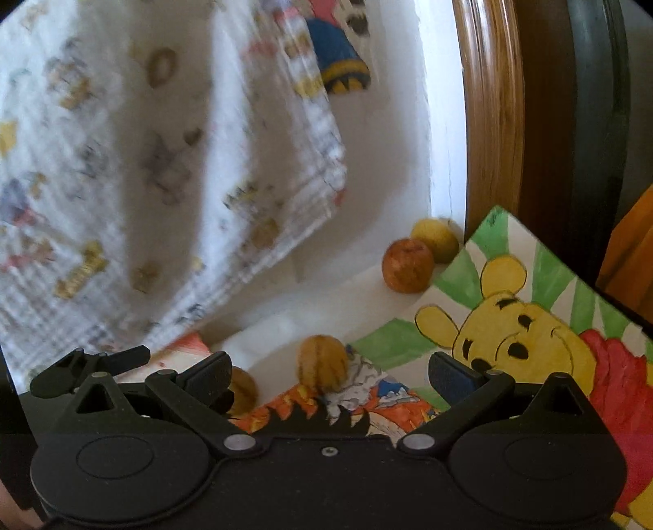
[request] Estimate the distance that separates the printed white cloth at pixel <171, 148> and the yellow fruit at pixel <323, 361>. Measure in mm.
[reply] ~230 millimeters.
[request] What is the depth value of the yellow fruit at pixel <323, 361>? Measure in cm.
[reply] ~25.6 centimeters.
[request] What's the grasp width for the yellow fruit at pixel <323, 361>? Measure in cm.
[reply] ~4.4 centimeters.
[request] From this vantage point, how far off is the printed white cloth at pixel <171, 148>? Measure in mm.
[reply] ~223 millimeters.
